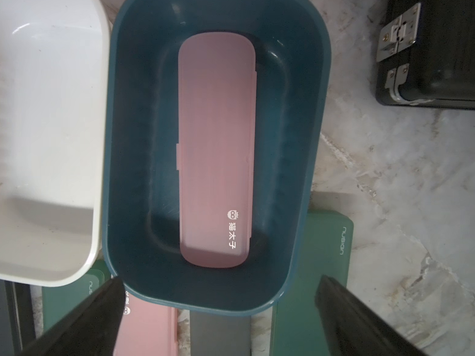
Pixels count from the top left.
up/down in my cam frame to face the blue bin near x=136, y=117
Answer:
up
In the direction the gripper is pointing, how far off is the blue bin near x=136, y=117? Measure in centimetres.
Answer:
13.0
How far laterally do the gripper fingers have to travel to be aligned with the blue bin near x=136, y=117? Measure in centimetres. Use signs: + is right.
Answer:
-8.1
